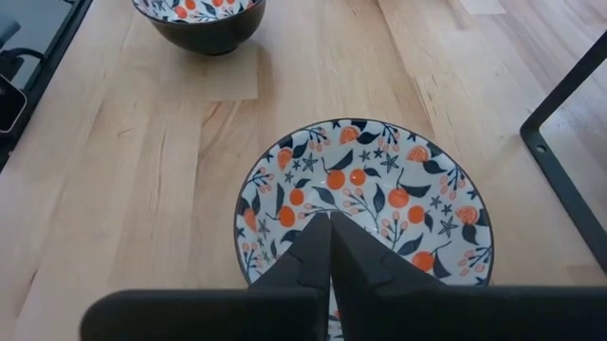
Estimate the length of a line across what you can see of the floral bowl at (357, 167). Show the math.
Physical size ≈ 11.8 cm
Edge pixels: (238, 200), (482, 202)
Apparent size = √((482 − 238)² + (202 − 200)²) = 244 px
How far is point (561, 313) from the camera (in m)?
0.04
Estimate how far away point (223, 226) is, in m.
0.20
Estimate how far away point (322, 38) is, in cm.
31.3
